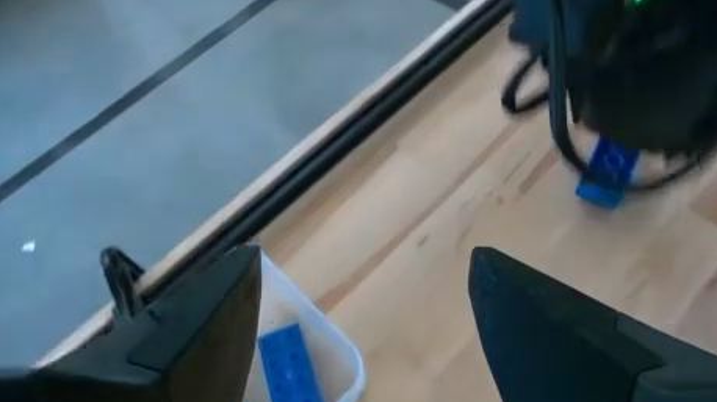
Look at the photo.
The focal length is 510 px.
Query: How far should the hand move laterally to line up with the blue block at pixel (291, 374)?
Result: left by 1.4 inches
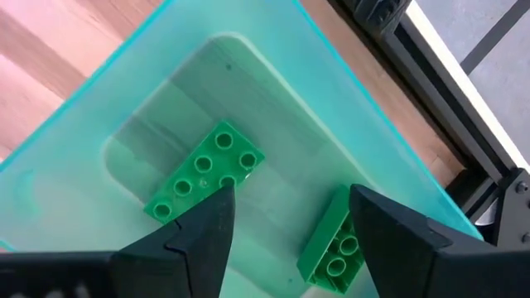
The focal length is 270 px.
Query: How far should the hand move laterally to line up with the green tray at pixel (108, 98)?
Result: left by 3.9 inches
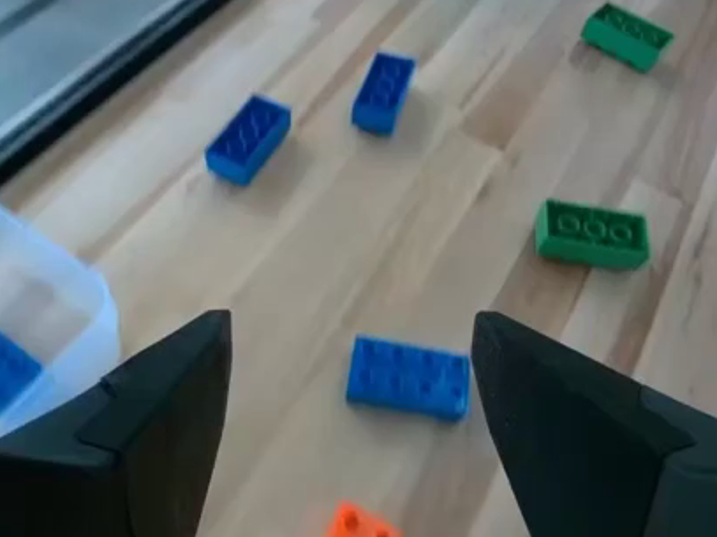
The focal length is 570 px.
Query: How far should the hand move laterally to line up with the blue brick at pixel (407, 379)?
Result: right by 1.6 inches
